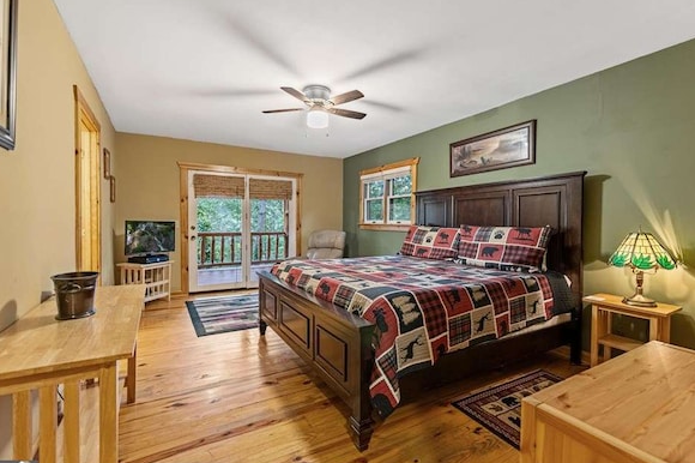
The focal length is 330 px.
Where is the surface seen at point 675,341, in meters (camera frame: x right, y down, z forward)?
(2.35, 0.79, 2.38)

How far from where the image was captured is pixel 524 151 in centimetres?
336

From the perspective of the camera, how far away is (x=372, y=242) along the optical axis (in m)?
5.64

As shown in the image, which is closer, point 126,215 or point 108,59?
point 108,59

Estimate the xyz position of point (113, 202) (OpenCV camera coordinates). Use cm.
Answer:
(-307, -39, 428)

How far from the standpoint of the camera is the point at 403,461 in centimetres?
164

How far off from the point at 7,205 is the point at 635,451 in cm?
217

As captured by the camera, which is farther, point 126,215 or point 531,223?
point 126,215

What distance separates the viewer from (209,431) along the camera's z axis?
1852 mm

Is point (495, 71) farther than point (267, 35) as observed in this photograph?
Yes

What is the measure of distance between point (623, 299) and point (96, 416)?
349 cm

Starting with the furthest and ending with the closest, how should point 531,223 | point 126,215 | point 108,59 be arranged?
point 126,215 → point 531,223 → point 108,59

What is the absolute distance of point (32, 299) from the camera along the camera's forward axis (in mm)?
1557

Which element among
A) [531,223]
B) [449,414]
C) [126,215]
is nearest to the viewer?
[449,414]

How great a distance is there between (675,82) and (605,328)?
1.87 m

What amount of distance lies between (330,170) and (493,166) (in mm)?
3312

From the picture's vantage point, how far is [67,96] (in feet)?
7.14

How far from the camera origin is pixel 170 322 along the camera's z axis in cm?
379

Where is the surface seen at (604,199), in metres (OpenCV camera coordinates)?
(2.13, -0.26, 2.74)

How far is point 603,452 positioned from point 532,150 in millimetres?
3095

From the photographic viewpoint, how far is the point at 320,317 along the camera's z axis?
2.13m

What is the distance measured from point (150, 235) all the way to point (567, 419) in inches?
197

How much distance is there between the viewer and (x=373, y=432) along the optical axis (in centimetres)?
180
